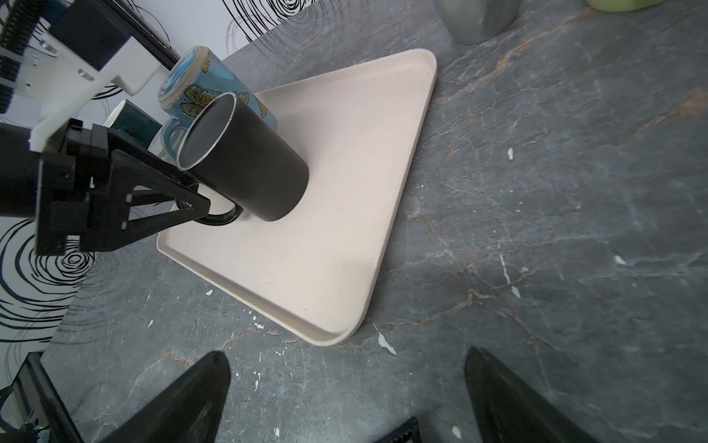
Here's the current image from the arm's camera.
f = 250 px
Input: The tray at (298, 265) stays where it is. Does the black mug at (234, 154) need to move up or down in the image to get there?
a. up
b. down
Output: b. down
Input: vertically in the picture, does the blue butterfly mug at (200, 79) go down or up to reach the tray at (298, 265)?
a. up
b. down
Output: b. down
Input: In terms of width, is the black mug at (234, 154) smaller than 200 mm?
a. No
b. Yes
Output: b. Yes
